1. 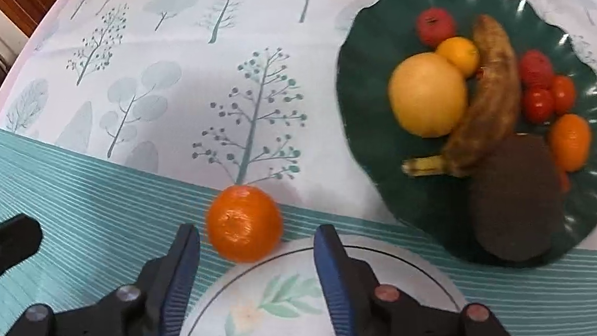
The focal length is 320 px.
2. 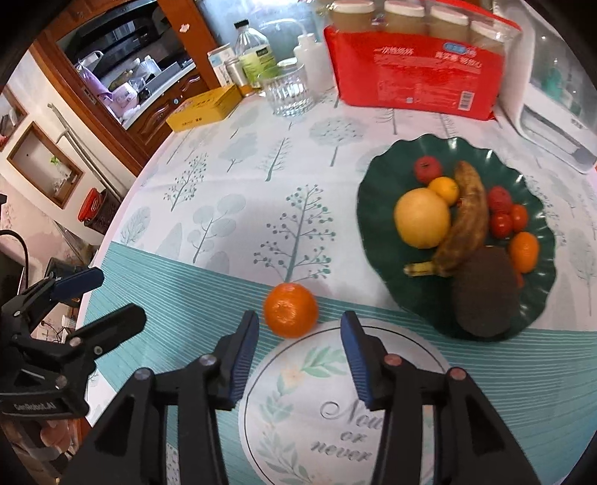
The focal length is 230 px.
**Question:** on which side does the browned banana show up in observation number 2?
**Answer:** Right

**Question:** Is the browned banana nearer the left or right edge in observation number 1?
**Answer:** Right

